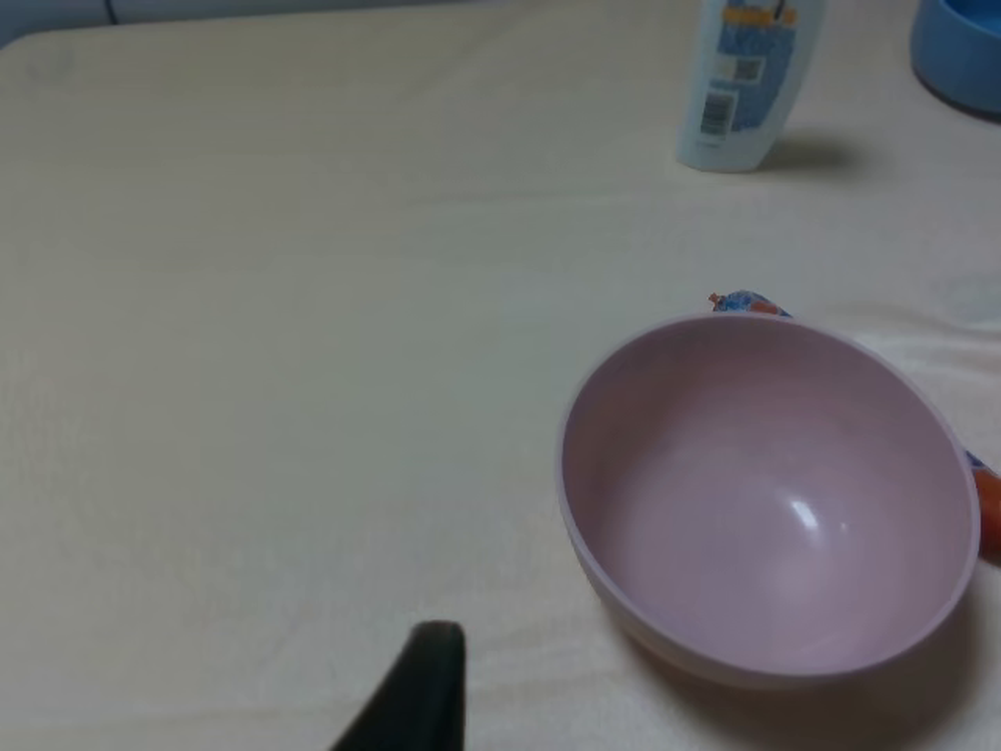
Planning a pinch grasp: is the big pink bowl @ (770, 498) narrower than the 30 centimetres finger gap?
yep
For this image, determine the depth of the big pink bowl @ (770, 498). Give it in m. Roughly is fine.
0.40 metres or so.
